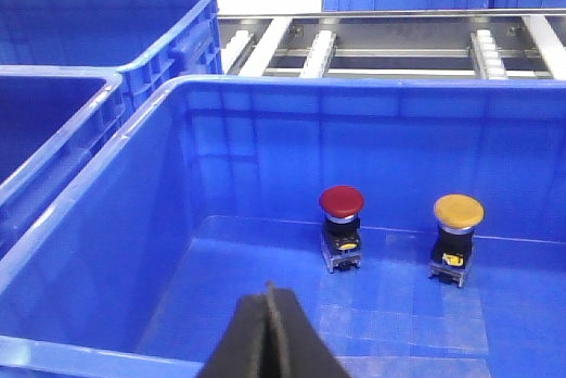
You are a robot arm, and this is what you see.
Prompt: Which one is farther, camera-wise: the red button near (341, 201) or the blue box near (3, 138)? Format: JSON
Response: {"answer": "blue box"}

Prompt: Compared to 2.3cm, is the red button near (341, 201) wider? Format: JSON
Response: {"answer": true}

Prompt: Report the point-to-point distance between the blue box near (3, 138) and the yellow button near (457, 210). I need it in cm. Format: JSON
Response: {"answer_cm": 46.9}

